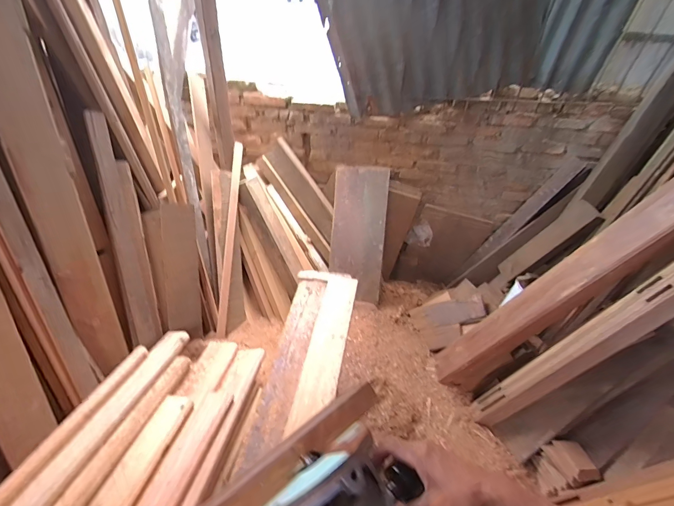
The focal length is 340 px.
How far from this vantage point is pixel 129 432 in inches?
35.52

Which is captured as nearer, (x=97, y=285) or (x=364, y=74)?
(x=97, y=285)

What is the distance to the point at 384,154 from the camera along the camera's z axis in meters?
1.72

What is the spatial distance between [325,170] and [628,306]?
137.2 centimetres

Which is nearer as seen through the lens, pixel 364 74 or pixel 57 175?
pixel 57 175

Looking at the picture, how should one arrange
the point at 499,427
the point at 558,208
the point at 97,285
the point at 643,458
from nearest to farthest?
the point at 97,285 → the point at 643,458 → the point at 499,427 → the point at 558,208

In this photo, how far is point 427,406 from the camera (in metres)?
1.45

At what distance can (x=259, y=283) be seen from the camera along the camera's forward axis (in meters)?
1.59

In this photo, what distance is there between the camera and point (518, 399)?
1.35m

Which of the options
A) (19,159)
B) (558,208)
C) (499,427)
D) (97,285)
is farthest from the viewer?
(558,208)

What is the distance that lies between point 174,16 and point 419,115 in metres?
1.11

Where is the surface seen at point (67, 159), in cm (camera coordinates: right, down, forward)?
(-71.2, -24.8, 90.3)

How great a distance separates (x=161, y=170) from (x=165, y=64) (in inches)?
13.96

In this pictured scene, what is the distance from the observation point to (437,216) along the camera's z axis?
1915 millimetres

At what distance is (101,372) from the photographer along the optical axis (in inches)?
40.36

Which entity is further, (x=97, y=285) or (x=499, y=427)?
(x=499, y=427)

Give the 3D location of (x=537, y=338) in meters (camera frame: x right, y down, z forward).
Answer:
(0.858, 0.364, 1.458)

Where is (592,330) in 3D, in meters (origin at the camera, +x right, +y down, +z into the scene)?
(0.867, 0.263, 1.157)

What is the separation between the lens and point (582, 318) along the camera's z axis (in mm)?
1383

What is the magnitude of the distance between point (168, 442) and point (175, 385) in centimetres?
20.4

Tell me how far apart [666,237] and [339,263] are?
4.083ft

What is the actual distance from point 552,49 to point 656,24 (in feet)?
0.98

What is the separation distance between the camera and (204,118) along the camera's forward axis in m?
1.46
